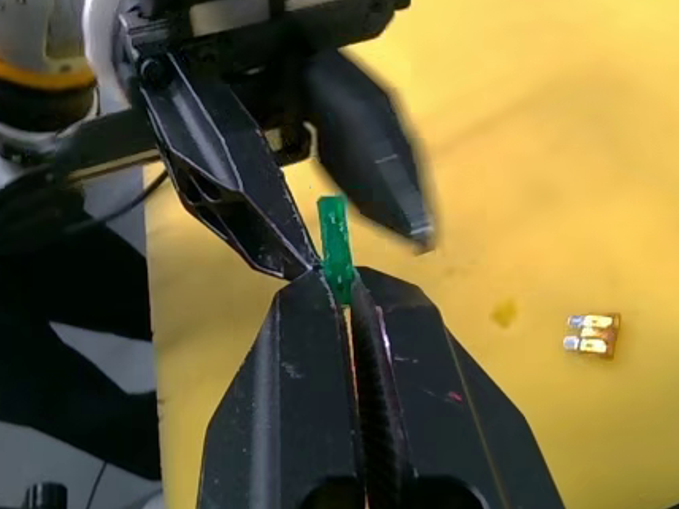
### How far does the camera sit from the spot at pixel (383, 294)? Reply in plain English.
The depth of the spot at pixel (383, 294) is 8.7 centimeters.

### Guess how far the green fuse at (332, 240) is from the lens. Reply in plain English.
The green fuse at (332, 240) lies at roughly 9.4 centimeters from the camera.

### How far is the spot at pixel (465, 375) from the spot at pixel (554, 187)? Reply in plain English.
Between the spot at pixel (465, 375) and the spot at pixel (554, 187), the distance is 23.5 centimeters.

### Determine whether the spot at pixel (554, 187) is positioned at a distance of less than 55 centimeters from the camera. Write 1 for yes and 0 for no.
1

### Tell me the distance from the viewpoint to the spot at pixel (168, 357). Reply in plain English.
From where the picture was taken, the spot at pixel (168, 357) is about 34.2 centimeters away.

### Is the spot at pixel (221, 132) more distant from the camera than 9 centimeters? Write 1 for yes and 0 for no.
1

